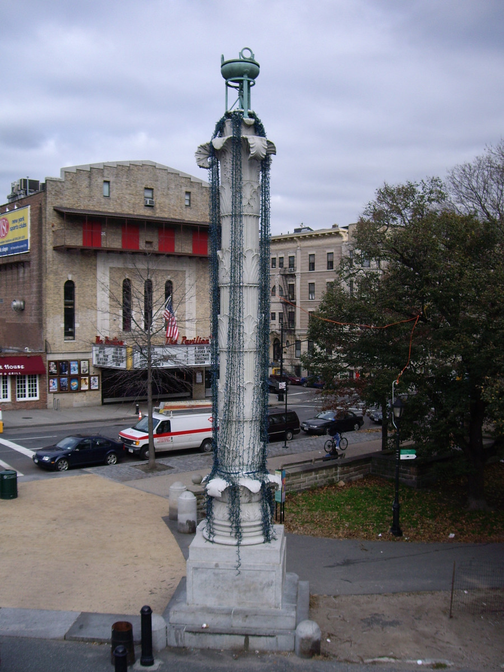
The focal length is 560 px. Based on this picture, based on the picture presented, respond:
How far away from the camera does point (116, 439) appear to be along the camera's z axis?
88.6ft

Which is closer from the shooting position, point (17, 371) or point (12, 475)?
point (12, 475)

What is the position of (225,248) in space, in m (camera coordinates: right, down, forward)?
(-0.42, -1.39, 8.91)

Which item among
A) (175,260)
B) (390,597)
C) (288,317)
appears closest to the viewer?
(390,597)

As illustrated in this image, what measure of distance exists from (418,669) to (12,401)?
31618 mm

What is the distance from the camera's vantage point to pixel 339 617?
9.38 metres

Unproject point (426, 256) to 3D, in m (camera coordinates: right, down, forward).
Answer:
(4.95, -2.25, 15.80)

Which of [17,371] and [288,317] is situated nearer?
[17,371]

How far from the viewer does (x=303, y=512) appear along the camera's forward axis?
617 inches

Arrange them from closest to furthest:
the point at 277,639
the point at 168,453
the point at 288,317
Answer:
1. the point at 277,639
2. the point at 168,453
3. the point at 288,317

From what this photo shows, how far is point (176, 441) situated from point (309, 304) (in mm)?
33625

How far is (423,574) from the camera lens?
457 inches

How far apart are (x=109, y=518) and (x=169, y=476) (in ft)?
17.2

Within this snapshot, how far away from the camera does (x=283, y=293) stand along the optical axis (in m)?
57.8

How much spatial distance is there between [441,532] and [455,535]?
0.38m

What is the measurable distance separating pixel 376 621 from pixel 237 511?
10.4 ft

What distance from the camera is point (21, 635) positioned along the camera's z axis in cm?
851

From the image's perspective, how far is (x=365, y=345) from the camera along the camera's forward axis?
17.6 m

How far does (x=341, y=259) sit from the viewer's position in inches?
763

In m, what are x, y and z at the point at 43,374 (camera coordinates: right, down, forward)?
(-13.13, 2.42, 35.12)

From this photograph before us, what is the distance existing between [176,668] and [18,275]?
35023 millimetres

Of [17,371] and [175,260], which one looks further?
[175,260]

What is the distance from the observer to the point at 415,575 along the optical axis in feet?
37.8
